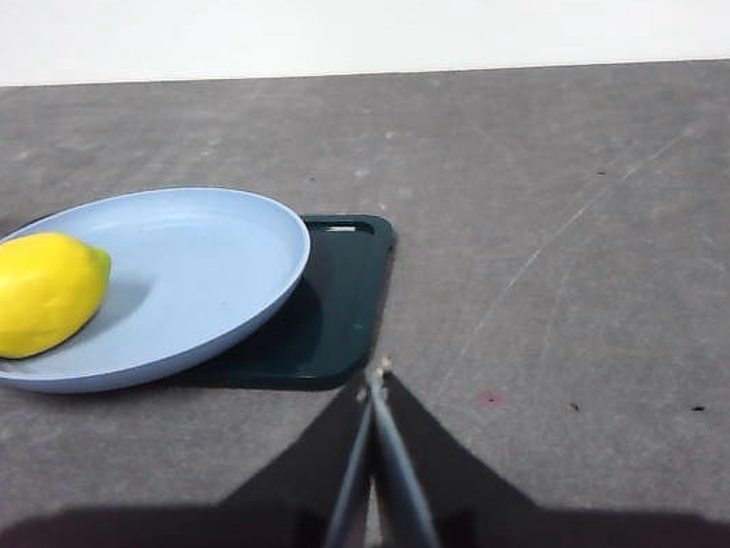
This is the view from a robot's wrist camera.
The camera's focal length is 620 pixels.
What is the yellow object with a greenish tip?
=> It is a lemon, possibly a toy one.
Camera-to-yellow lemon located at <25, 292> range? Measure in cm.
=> approximately 30.3 centimeters
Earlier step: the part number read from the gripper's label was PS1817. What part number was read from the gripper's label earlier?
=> The part number read from the label was PS1817.
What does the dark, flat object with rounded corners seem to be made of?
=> It seems to be made of plastic.
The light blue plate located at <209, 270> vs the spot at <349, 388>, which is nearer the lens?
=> the spot at <349, 388>
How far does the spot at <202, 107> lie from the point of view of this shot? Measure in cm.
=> approximately 67.8 centimeters
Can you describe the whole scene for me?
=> A yellow lemon sits on a light blue plate, which rests partly over a flat dark green board or tray on a worn grey surface. The tips of a dark gripper reach in from the bottom edge, and a plain white area runs along the top.
